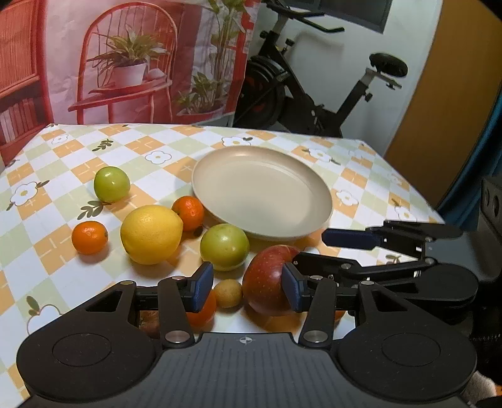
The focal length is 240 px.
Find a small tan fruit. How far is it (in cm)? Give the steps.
Location: (229, 293)
Opposite edges: (224, 279), (232, 307)
Apparent size = sqrt((232 - 224)^2 + (307 - 279)^2) = 29 px
Real size ≈ 2.6 cm
Depth = focal length * real size / apparent size = 240 * 2.6 / 29 = 21.5 cm
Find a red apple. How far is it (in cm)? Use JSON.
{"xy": [269, 279], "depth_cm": 15.6}
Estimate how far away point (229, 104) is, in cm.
126.0
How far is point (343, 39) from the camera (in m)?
1.058
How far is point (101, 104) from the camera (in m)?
0.656
